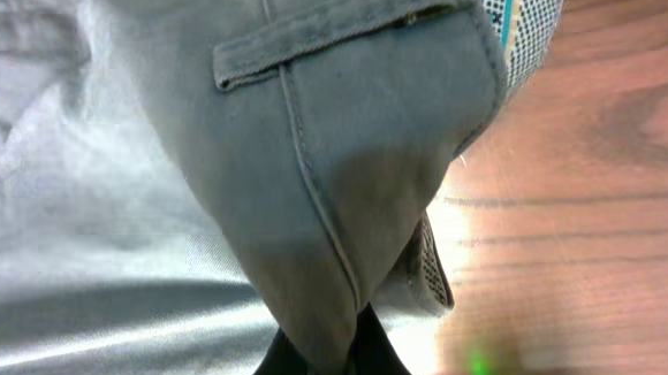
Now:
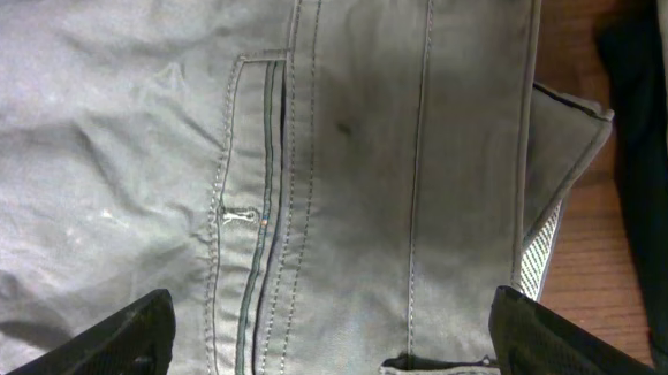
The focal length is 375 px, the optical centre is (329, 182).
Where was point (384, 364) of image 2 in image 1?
out of view
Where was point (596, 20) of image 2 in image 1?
out of view
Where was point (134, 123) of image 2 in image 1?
out of view
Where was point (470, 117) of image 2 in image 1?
out of view
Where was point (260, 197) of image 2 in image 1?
out of view
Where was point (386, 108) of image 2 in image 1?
out of view
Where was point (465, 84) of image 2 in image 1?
out of view
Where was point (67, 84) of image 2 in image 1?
out of view
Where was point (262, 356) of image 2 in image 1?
out of view
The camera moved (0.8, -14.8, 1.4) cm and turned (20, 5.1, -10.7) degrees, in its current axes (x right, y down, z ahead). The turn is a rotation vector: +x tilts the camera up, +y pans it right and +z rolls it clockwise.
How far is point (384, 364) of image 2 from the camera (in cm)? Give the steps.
Match in image 1: out of view, so can't triangulate
Depth ≈ 16.5 cm
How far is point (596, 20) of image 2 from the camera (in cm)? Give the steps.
Match in image 1: out of view, so can't triangulate
Depth ≈ 16.7 cm
